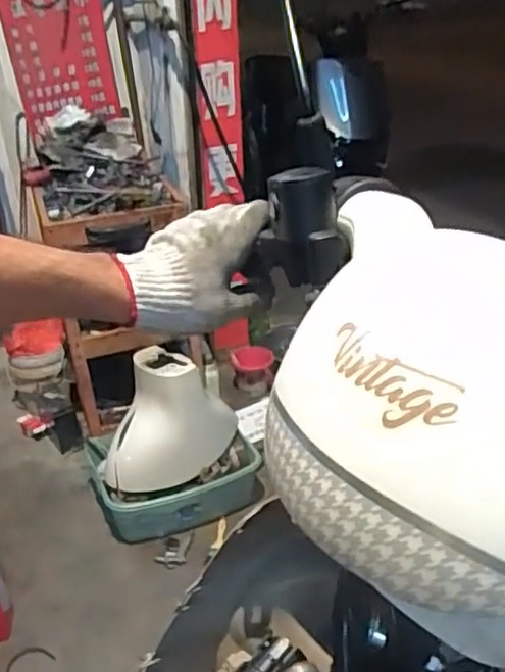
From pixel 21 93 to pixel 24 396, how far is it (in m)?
0.973

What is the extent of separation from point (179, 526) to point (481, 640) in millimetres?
1490

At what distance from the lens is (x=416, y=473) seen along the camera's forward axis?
0.256m

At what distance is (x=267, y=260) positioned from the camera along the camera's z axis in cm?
47.7

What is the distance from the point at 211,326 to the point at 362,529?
0.879 ft

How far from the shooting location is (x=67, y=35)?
2049mm

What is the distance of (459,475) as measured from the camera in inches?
9.83

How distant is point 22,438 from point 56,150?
934 millimetres

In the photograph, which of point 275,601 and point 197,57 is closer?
point 275,601

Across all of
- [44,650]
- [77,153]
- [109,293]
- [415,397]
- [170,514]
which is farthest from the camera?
[77,153]

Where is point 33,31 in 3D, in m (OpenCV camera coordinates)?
(-0.652, -0.867, 2.055)

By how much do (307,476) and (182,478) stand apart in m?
1.411

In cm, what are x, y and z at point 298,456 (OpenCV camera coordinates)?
(2.0, 5.6, 29.4)

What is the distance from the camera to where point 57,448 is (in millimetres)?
2153

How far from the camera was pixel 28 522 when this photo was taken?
5.892 ft

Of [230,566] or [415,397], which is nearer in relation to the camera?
[415,397]

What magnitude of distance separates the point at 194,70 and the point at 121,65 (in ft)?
1.227

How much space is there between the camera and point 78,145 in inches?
79.36

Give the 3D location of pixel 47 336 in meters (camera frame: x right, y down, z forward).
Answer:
(-0.720, 0.012, 2.261)

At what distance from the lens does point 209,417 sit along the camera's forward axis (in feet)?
5.426

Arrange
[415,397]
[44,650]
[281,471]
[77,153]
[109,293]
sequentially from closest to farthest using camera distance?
[415,397] < [281,471] < [109,293] < [44,650] < [77,153]

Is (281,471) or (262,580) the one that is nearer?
(281,471)

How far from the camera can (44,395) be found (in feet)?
6.935
